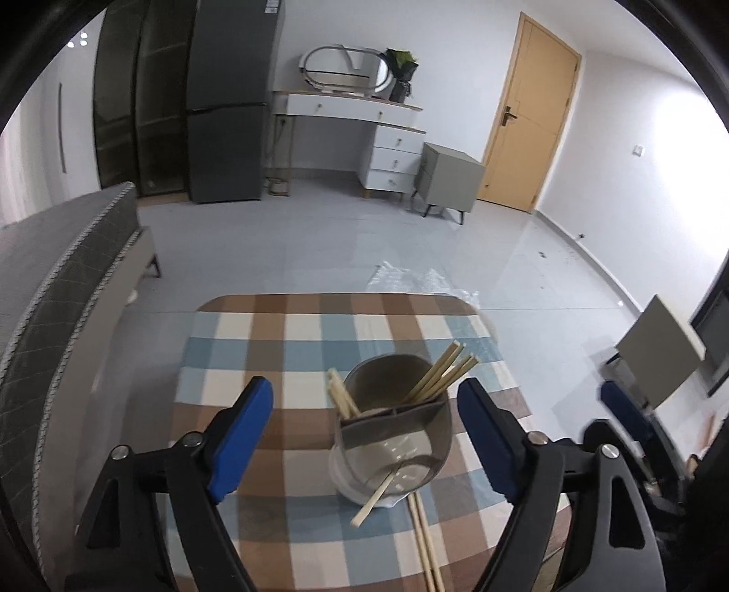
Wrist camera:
Give the depth of the spot at column 360, row 162 relative to the camera.
A) 2.01 meters
B) 4.17 meters
C) 8.66 meters
-> A)
Report the point-to-point distance between the spot at column 410, row 71 and the spot at column 518, row 463.
A) 2.25 meters
B) 4.54 meters
C) 1.11 meters
-> A)
Give me the depth of the spot at column 344, row 247.
A) 1.97 meters
B) 0.98 meters
C) 0.69 meters
D) 1.39 meters
-> D)
I'd like the distance from the camera to the spot at column 313, row 222.
A) 0.16 meters
B) 1.52 meters
C) 0.72 meters
D) 0.34 meters
-> B)
If I'm looking through this camera, how far away is the spot at column 410, row 71?
A) 1.44 meters
B) 2.68 meters
C) 0.78 meters
-> A)
Judging from the image, how far is the spot at column 428, row 234 from the spot at column 313, row 222?
A) 0.33 meters
B) 0.70 meters
-> B)
Let me check the distance from the spot at column 344, row 247 to the spot at column 360, row 162.
A) 1.06 meters
B) 2.09 meters
-> A)
Is the spot at column 518, row 463 further back in the scene than the spot at column 162, row 132?
A) No
B) Yes
-> A)
